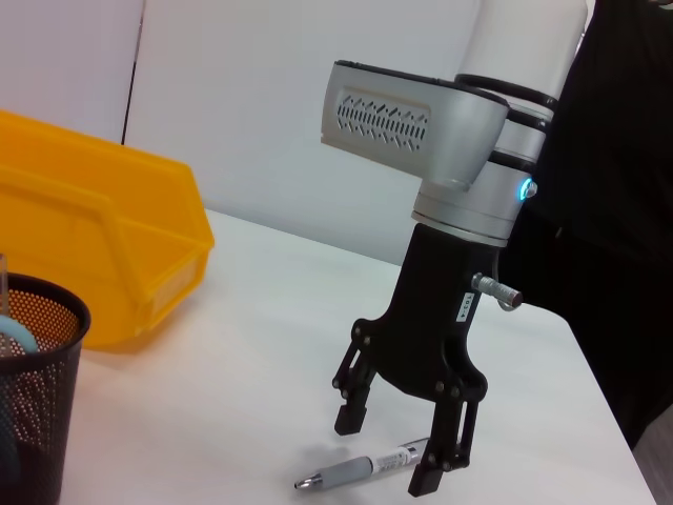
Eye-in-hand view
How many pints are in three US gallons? 24 pints
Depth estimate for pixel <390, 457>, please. 40.7 cm
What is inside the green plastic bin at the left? The bin is yellow-orange, and it looks empty.
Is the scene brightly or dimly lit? Brightly
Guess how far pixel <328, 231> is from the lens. 84.3 cm
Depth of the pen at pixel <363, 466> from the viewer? 39.2 cm
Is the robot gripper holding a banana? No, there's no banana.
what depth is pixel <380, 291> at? 70.1 cm
